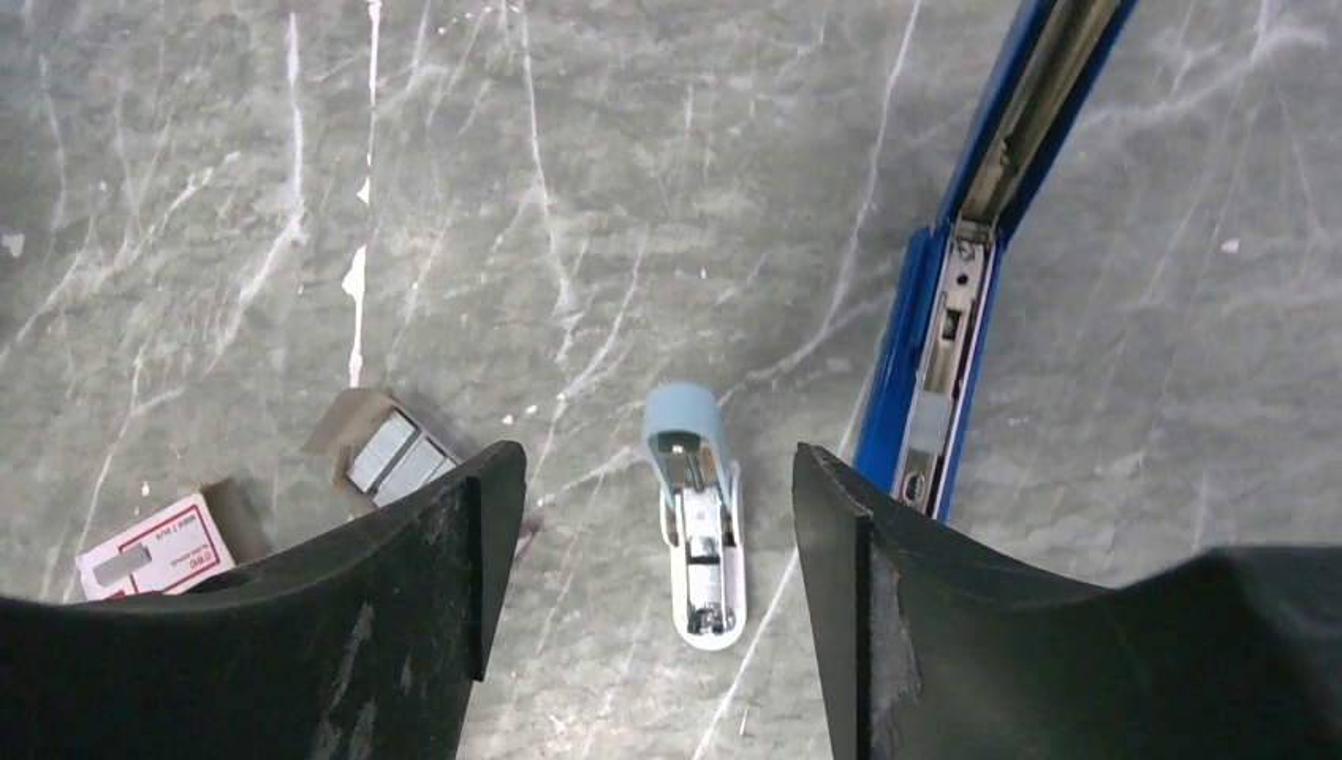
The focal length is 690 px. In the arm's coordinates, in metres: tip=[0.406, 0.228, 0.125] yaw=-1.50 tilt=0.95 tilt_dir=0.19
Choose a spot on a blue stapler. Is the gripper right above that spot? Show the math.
Blue stapler: pixel (901, 474)
Going straight down, the gripper lands at: (695, 453)
Gap right in the image ≈ 0.064 m
Gap up in the image ≈ -0.008 m
Image right, in the arm's axes = (cos(yaw), sin(yaw)) = (cos(-1.50), sin(-1.50)) = (0.071, -0.997)
Image up, in the arm's axes = (-sin(yaw), cos(yaw)) = (0.997, 0.071)
Move = gap right * image right + gap up * image up = 0.064 * (0.071, -0.997) + (-0.008) * (0.997, 0.071) = (-0.003, -0.064) m
Goal = tip + move = (0.406, 0.228) + (-0.003, -0.064) = (0.403, 0.164) m
Distance to move = sqrt((-0.003)^2 + (-0.064)^2) = 0.064 m
Lined up (within 0.02 m)? 0.064 >= 0.02, so no
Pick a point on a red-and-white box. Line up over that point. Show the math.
Red-and-white box: pixel (170, 550)
Going straight down, the gripper lands at: (695, 453)
Gap right in the image ≈ -0.227 m
Gap up in the image ≈ -0.044 m
Image right, in the arm's axes = (cos(yaw), sin(yaw)) = (cos(-1.50), sin(-1.50)) = (0.071, -0.997)
Image up, in the arm's axes = (-sin(yaw), cos(yaw)) = (0.997, 0.071)
Move = gap right * image right + gap up * image up = -0.227 * (0.071, -0.997) + (-0.044) * (0.997, 0.071) = (-0.060, 0.223) m
Goal = tip + move = (0.406, 0.228) + (-0.060, 0.223) = (0.346, 0.451) m
Distance to move = sqrt((-0.060)^2 + 0.223^2) = 0.231 m
Already lined up (within 0.02 m)? 0.231 >= 0.02, so no
